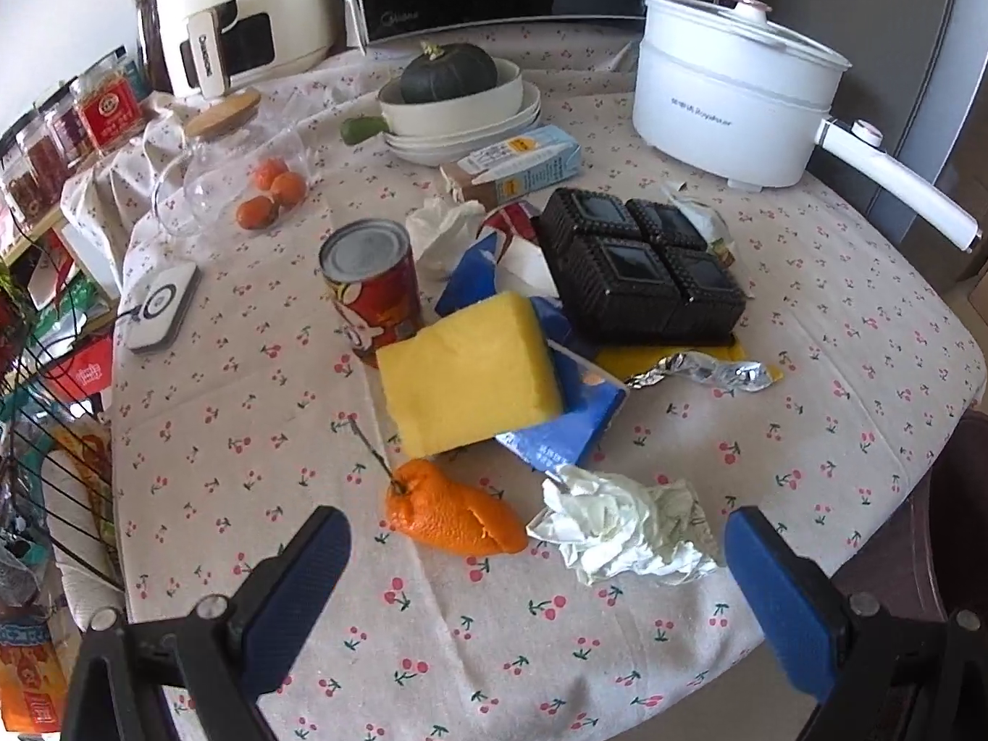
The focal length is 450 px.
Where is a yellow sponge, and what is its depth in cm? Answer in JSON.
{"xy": [476, 377], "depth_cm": 19.9}
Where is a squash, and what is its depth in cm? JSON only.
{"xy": [448, 72], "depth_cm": 34.0}
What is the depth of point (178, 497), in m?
0.216
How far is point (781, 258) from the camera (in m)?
0.337
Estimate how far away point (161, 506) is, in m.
0.211
